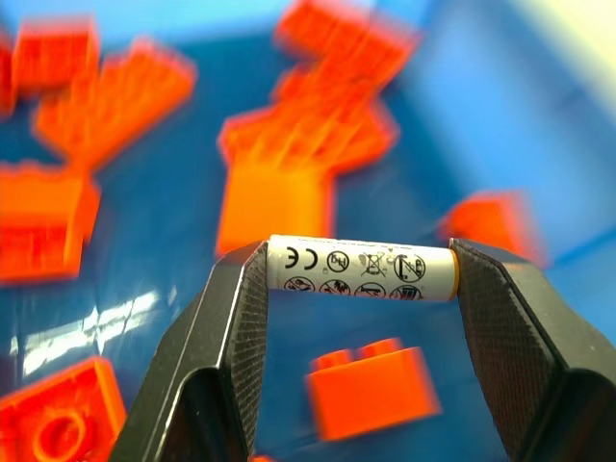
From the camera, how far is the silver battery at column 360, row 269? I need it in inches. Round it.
The silver battery at column 360, row 269 appears at a camera distance of 4 in.
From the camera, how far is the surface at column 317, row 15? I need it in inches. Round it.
The surface at column 317, row 15 appears at a camera distance of 8 in.
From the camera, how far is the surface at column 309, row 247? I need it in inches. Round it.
The surface at column 309, row 247 appears at a camera distance of 4 in.
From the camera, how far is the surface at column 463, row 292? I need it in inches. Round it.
The surface at column 463, row 292 appears at a camera distance of 4 in.
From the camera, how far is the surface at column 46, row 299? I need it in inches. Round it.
The surface at column 46, row 299 appears at a camera distance of 5 in.
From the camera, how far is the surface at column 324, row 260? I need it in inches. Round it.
The surface at column 324, row 260 appears at a camera distance of 4 in.
